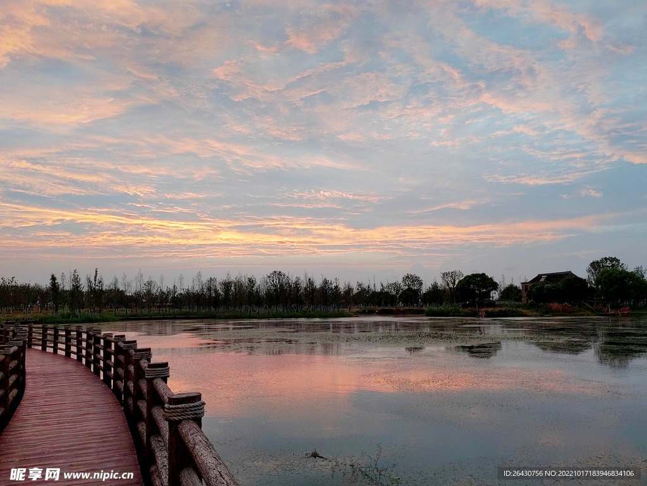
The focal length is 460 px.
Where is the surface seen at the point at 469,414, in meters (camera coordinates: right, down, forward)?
(2.63, 3.10, 8.35)

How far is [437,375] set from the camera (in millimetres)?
12219

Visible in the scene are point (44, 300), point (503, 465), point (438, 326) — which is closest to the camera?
point (503, 465)

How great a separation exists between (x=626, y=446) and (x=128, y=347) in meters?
6.97

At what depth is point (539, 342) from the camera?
20.7 meters

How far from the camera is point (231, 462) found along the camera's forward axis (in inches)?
245

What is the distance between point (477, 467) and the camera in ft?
19.6

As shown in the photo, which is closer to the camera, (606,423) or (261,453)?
(261,453)

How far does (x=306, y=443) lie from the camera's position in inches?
273

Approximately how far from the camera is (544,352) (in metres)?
17.0

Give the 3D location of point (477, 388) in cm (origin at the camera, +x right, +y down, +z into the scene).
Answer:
(351, 331, 1049)

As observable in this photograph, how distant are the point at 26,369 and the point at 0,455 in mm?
6146

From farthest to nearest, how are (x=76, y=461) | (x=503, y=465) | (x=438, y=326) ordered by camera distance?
(x=438, y=326), (x=503, y=465), (x=76, y=461)

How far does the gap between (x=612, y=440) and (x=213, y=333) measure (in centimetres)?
2505

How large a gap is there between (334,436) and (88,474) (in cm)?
402

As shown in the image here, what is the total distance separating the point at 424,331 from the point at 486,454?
21917 millimetres

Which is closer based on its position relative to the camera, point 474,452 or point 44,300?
point 474,452

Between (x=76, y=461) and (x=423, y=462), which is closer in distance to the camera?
(x=76, y=461)

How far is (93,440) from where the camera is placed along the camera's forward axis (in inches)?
194

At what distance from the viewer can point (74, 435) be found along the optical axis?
5094 mm

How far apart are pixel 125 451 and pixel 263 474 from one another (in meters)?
1.92

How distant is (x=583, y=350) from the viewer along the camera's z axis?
17297 mm

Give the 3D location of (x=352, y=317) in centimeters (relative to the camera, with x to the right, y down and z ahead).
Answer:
(355, 898, 5584)
